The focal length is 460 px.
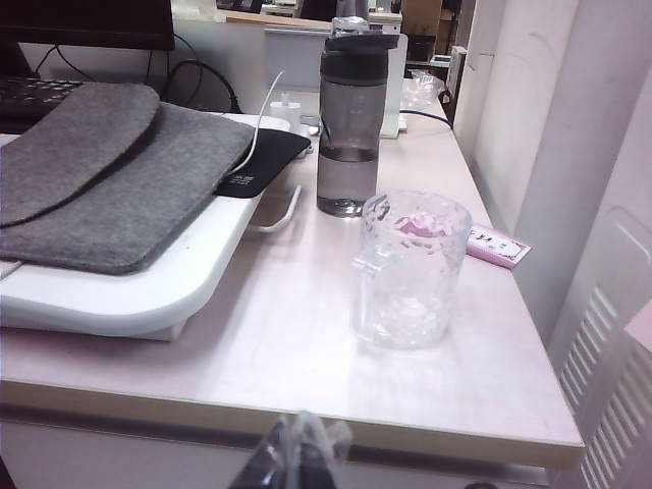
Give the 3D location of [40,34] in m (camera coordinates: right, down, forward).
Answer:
(-0.372, -0.268, 0.584)

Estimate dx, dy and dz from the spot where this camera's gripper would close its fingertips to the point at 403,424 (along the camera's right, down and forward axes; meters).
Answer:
(0.053, 0.075, 0.200)

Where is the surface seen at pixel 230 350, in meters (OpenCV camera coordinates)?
(-0.076, 0.077, 0.341)

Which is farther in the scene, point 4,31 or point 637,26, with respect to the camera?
point 4,31

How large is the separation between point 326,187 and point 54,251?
0.288m

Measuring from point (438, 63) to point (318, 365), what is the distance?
135.36 inches

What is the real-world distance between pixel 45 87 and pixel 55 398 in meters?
0.470

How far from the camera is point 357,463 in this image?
324mm

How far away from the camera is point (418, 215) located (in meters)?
0.349

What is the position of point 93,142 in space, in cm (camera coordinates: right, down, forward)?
(-23.9, -10.3, 46.0)

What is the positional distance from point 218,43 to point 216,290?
518mm

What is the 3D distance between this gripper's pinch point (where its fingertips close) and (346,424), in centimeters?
21.9

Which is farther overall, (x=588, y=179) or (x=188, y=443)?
(x=588, y=179)

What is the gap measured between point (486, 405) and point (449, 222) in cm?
12.9

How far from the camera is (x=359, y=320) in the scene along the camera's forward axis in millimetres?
367

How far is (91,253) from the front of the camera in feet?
1.039

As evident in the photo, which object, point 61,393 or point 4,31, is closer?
point 61,393

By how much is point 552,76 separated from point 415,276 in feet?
1.012

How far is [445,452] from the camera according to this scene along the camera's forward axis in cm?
30.3

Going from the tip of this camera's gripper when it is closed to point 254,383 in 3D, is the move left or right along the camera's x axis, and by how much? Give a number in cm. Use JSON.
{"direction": "left", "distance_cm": 4.6}

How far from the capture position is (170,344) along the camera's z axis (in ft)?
1.129

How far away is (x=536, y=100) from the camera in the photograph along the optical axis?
520 millimetres

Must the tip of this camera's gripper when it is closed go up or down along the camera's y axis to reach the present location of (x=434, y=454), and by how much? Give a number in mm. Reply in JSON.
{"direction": "down", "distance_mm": 99}

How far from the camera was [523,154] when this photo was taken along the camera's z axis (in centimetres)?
54.9

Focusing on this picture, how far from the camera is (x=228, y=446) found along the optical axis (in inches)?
13.10
